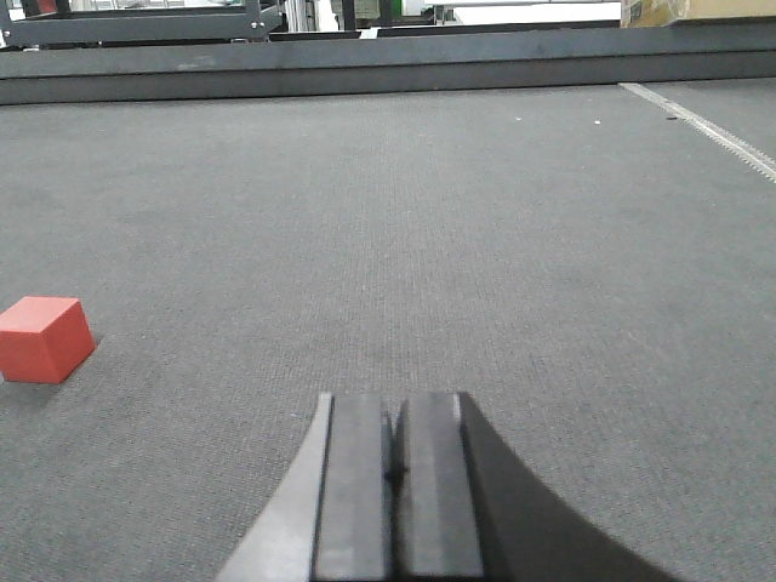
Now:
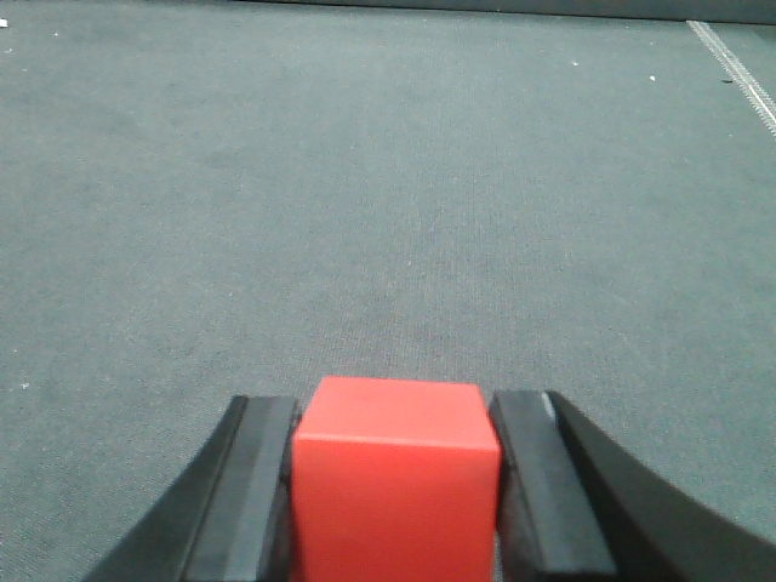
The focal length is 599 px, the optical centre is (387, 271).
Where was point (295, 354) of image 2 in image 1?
[223, 390]
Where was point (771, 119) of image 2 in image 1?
[725, 141]
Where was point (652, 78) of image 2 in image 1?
[597, 122]
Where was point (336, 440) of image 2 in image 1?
out of view
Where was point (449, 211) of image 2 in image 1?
[405, 239]
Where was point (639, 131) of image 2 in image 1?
[595, 161]
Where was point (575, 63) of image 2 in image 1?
[518, 118]
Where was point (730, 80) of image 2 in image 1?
[674, 117]
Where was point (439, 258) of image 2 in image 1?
[398, 280]
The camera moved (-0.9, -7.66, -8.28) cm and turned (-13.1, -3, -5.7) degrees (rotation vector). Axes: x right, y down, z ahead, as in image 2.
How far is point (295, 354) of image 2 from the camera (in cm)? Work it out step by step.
Match in image 1: (223, 390)
Lens distortion: small
With the camera's turn undone = (223, 390) rotated by (13.1, 3, 5.7) degrees = (255, 236)
Shift in y = 236 - 354 = -118 px
Pixels from centre = 236 - 271 = -35 px
Depth = (focal length * move down - pixels from centre * move ahead) / shift = (599 * (-7.66) - (-35) * (-8.28)) / (-118) = (-4588.34 - 289.8) / (-118) = -4878.14 / (-118) = 41.3 cm
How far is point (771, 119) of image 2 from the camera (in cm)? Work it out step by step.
Match in image 1: (725, 141)
Lens distortion: small
With the camera's turn undone = (725, 141) rotated by (13.1, 3, 5.7) degrees = (815, 21)
Shift in y = 21 - 119 = -98 px
Pixels from centre = 21 - 271 = -250 px
Depth = (focal length * move down - pixels from centre * move ahead) / shift = (599 * (-7.66) - (-250) * (-8.28)) / (-98) = (-4588.34 - 2070) / (-98) = -6658.34 / (-98) = 67.9 cm
